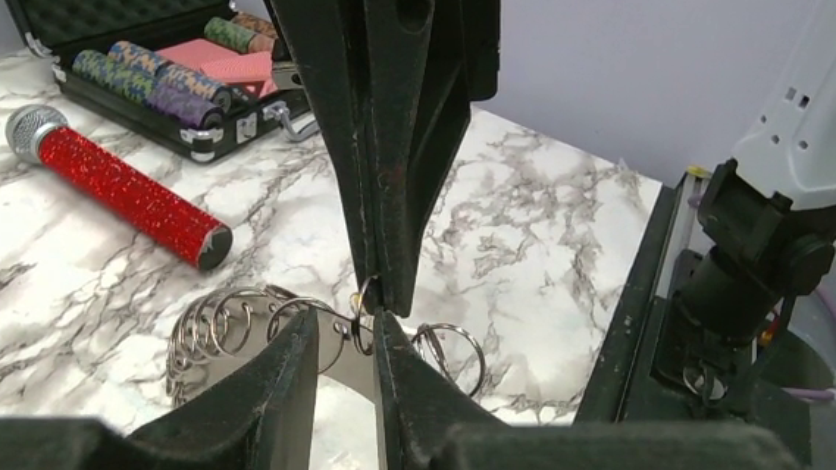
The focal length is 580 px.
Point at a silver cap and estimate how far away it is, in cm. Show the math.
Location: (31, 122)
Opposite edges: (15, 154), (48, 105)
Apparent size = √((48 - 15)² + (154 - 105)²) = 59 px
Actual size ≈ 4.9 cm
Depth = focal length × actual size / apparent size = 580 × 4.9 / 59 = 48.2 cm
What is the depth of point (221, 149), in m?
0.549
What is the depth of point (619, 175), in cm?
68.9
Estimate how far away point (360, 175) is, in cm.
15.1
